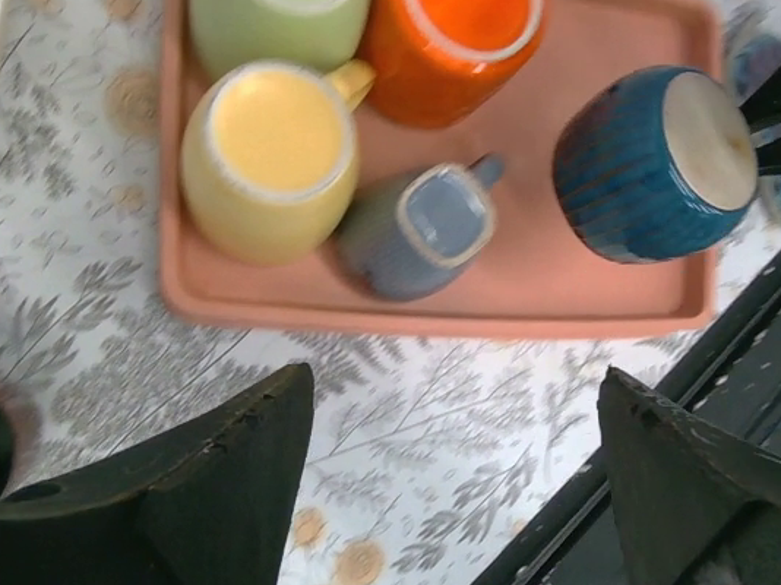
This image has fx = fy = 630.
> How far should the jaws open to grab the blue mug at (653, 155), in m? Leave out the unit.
0.090
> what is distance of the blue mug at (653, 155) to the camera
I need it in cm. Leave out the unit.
25.2
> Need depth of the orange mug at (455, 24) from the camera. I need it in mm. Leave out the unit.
291
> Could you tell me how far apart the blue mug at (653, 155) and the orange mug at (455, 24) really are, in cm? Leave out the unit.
11.3
